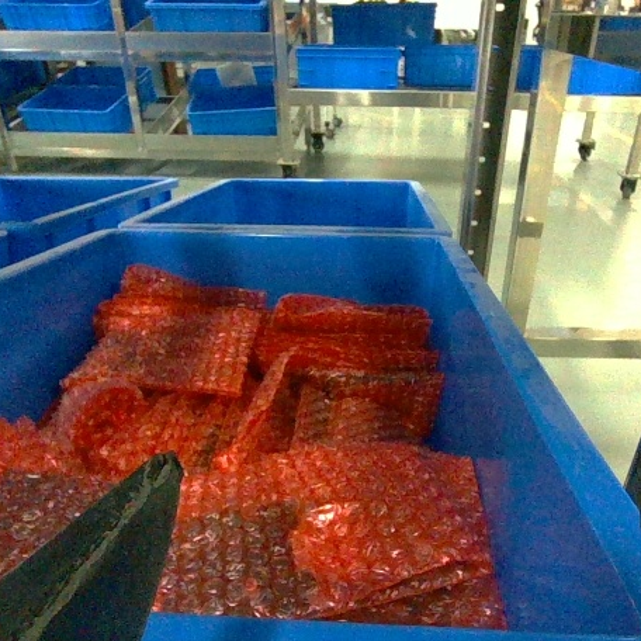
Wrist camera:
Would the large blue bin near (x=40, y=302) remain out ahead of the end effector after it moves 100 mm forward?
Yep.
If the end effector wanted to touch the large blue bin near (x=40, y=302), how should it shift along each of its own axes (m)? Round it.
Left 0.25 m; down 0.12 m; forward 0.31 m.
